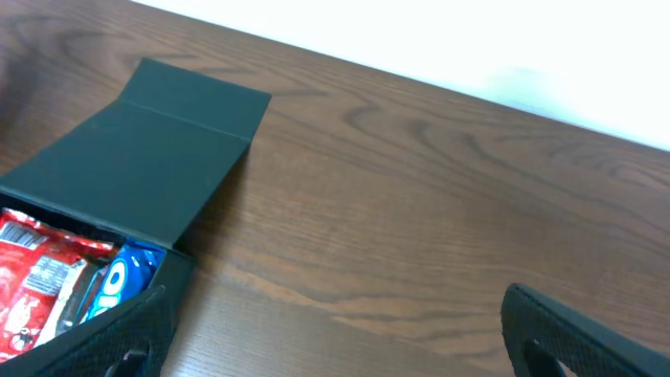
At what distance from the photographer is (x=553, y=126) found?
1.595 ft

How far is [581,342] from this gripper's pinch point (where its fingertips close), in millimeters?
57

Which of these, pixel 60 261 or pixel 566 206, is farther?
pixel 566 206

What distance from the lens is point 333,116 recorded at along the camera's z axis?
1.562 feet

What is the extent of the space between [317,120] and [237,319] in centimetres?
27.2

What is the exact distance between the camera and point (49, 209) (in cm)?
35.0

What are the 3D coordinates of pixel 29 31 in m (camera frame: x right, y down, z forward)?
(-0.449, -0.230, 0.501)

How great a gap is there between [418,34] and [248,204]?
1.034ft

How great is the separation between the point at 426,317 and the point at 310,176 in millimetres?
221

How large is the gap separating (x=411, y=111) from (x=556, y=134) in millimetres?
210

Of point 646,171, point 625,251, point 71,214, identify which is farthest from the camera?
point 646,171

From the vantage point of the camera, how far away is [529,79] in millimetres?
460

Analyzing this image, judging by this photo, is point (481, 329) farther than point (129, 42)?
No

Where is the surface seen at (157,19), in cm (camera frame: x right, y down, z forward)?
(-26.9, -25.8, 51.9)

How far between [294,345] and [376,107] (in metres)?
0.33

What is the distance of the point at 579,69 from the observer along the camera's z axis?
427 millimetres

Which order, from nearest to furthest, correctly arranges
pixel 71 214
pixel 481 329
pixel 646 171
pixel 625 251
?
pixel 71 214
pixel 481 329
pixel 625 251
pixel 646 171

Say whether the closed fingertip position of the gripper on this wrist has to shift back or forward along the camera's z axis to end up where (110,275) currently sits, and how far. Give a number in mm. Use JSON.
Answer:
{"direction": "forward", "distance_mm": 224}

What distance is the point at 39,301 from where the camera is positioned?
326 millimetres

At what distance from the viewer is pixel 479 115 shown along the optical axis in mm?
487

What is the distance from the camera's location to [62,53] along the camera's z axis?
0.49 meters

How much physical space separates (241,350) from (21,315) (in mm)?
211

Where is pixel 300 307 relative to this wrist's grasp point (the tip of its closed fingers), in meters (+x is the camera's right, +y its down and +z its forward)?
(-0.035, 0.104, 0.295)

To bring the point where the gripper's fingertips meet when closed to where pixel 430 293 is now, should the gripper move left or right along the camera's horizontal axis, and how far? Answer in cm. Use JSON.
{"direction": "right", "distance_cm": 11.7}

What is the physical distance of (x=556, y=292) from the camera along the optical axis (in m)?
0.41

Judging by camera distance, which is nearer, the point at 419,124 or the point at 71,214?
the point at 71,214

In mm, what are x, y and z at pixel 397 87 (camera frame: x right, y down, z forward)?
(96, -145, 497)
